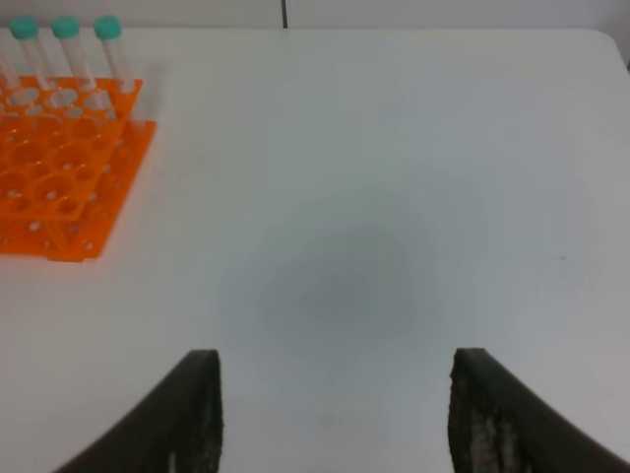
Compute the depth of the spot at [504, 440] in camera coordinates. The camera is 9.1 cm from the spot at [504, 440].
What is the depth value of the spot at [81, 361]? It's roughly 41.3 cm from the lens.
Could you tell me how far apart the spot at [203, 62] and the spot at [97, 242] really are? Close to 26.9 cm.
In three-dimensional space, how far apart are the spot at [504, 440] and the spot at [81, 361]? It's about 37.8 cm.
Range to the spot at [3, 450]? Maybe 37.3 cm.
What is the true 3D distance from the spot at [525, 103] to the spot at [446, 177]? I get 13.7 cm.
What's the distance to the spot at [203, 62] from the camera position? Roughly 65.5 cm from the viewpoint.
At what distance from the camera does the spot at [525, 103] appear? Somewhere near 59.1 cm.
